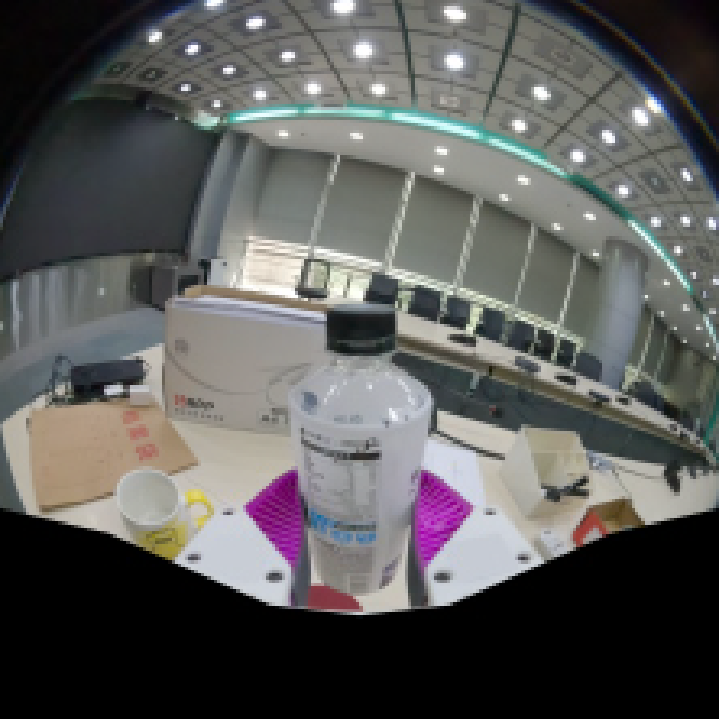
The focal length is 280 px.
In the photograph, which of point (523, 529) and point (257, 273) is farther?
point (257, 273)

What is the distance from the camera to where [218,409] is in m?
0.457

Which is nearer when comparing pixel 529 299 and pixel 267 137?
pixel 267 137

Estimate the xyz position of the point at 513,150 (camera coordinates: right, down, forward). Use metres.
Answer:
(1.885, -2.564, 2.313)

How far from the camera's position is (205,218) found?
11.561 feet

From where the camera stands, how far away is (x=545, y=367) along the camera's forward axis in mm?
2044

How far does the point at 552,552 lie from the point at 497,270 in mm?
5509

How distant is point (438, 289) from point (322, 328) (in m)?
5.004

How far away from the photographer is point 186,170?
2764mm

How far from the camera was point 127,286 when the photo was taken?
275.0 cm

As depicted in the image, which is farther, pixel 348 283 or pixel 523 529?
pixel 348 283

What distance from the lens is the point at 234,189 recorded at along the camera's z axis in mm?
3641

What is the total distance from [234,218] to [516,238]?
524.3 centimetres

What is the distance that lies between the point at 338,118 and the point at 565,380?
3947 millimetres

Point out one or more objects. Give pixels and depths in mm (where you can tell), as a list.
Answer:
- clear plastic bottle (357, 451)
- yellow cup (160, 506): 239 mm

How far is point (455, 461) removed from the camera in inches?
22.05

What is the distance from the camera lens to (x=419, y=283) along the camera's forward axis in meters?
5.034

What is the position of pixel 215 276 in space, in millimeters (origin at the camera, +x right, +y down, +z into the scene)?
(-2130, -1216, 3668)
